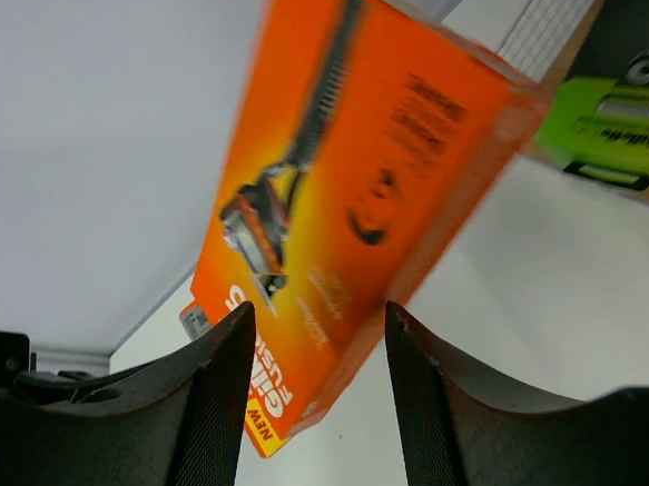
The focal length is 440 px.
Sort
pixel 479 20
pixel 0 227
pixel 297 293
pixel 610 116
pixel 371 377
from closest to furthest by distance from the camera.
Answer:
pixel 297 293
pixel 610 116
pixel 371 377
pixel 479 20
pixel 0 227

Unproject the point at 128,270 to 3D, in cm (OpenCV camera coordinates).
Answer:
(-33.8, 4.8, 74.5)

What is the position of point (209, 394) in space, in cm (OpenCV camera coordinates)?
(-2.4, 3.2, 8.9)

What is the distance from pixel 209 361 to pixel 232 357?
1.8cm

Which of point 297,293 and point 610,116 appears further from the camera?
point 610,116

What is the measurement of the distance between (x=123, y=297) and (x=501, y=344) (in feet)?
2.238

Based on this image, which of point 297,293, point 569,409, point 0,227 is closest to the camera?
point 569,409

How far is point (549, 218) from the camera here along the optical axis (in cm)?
36.2

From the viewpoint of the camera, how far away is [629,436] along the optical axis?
0.036 m

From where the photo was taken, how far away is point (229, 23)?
47.7 centimetres

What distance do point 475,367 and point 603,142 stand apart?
0.265 m

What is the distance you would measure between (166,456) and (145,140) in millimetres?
561

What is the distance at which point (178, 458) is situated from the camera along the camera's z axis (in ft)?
0.233

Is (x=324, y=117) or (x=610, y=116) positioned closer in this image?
(x=324, y=117)

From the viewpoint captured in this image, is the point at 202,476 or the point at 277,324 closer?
the point at 202,476

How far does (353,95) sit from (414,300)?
31.8cm

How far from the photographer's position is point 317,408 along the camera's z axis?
20.0cm

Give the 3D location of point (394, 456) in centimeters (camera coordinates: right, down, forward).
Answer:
(6.5, 19.8, 39.6)

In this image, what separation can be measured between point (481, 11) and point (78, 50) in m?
0.433

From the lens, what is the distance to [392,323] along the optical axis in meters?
0.134

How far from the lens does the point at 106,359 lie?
93.0cm

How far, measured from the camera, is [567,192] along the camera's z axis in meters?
0.358

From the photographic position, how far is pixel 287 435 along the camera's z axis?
0.673 feet
